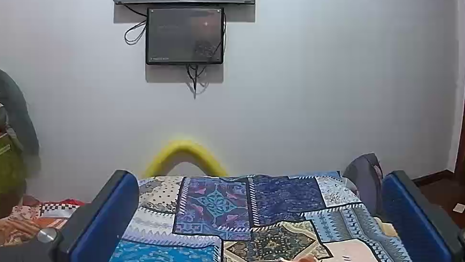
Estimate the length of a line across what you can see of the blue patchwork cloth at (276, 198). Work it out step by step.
True size ~ 21.0 cm
Edges: (250, 201), (321, 193)
Size in pixels = sqrt((321 - 250)**2 + (201 - 193)**2) = 71 px
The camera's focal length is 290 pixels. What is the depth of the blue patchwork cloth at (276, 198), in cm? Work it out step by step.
Distance from the camera = focal length * true size / size in pixels = 290 * 21.0 / 71 = 85.8 cm
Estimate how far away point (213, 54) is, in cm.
145.2
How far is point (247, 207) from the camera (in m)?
0.782
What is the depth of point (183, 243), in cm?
59.6
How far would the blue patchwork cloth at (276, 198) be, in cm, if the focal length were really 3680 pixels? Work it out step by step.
Distance from the camera = focal length * true size / size in pixels = 3680 * 21.0 / 71 = 1088.5 cm
